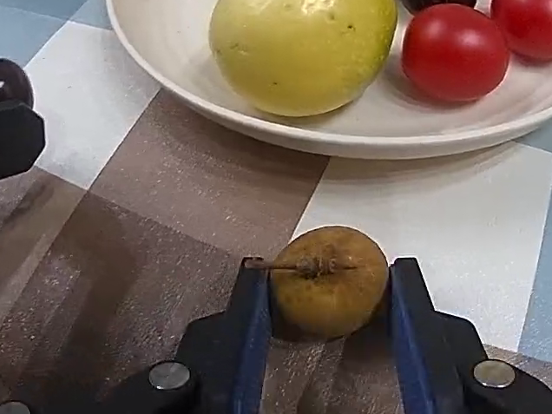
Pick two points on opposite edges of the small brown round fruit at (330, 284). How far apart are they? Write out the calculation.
Actual size ≈ 2.7 cm
Edge pixels: (320, 227), (341, 338)
Size in the image = sqrt((341 - 320)^2 + (338 - 227)^2) = 113 px
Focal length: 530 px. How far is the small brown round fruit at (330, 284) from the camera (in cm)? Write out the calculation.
Depth = focal length * actual size / size in the image = 530 * 2.7 / 113 = 12.7 cm
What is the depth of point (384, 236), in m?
0.156
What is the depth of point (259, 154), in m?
0.176
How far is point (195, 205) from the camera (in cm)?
16.5
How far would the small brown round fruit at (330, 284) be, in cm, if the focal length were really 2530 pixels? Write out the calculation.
Depth = focal length * actual size / size in the image = 2530 * 2.7 / 113 = 60.5 cm
